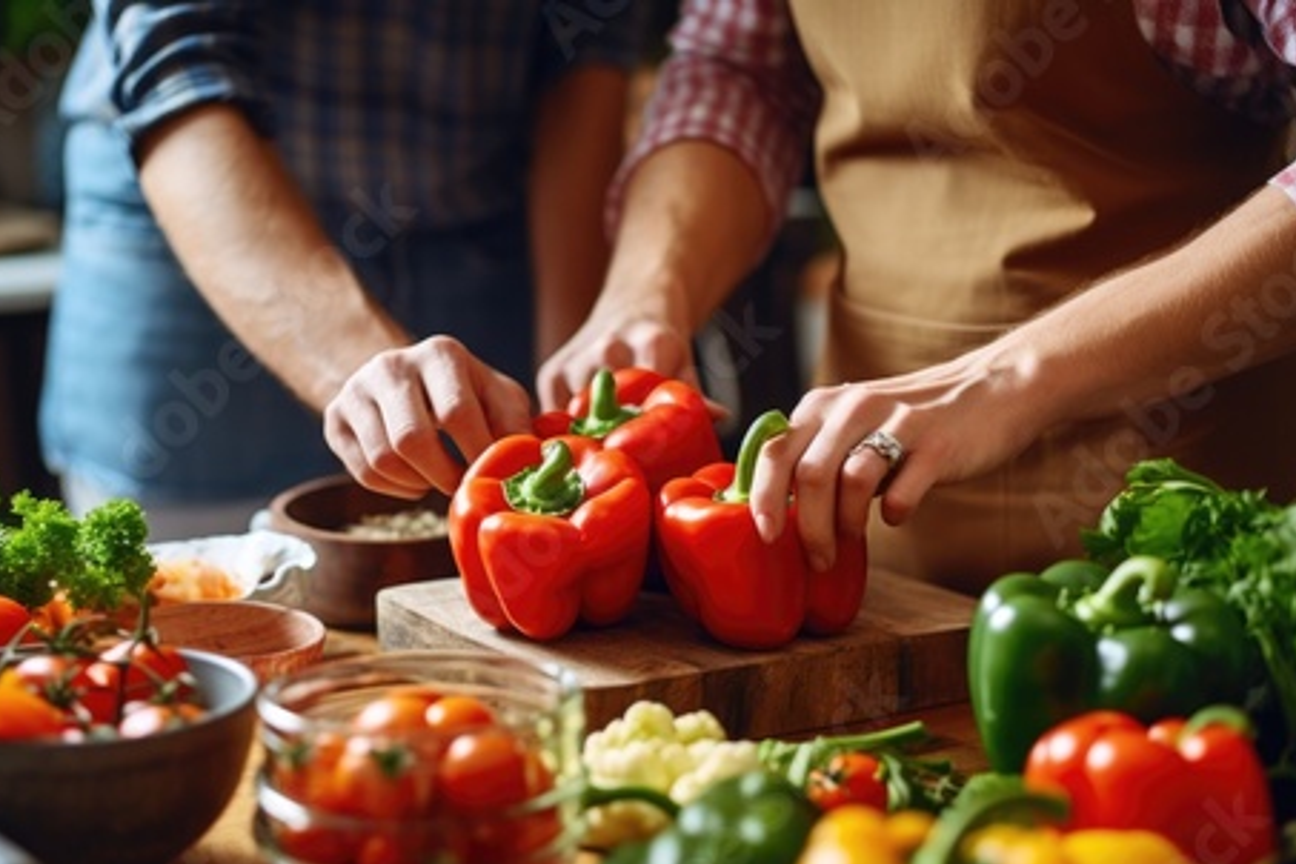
Prompt: For this image, determine the depth of the green bell pepper at <1100, 650>. Use metres.
Response: 1.37 m

Prompt: What's the length of the vector from the ceramic bowl at <356, 547> to the green bell pepper at <1100, 650> in metres?
Response: 0.51 m

Prompt: How long would a straight line from the red bell pepper at <1165, 782> to the glass bowl of tomatoes at <421, 779> be in metres?
Response: 0.29 m

Prompt: farther from camera: the red bell pepper at <1165, 782> than the ceramic bowl at <356, 547>?
Response: nope

Prompt: the spot at pixel <1185, 107> or the glass bowl of tomatoes at <421, 779> nearer to camera
Response: the glass bowl of tomatoes at <421, 779>

Prompt: Order the spot at pixel <1160, 127> and the spot at pixel <213, 745> by distance to the camera: which is closest?
Response: the spot at pixel <213, 745>

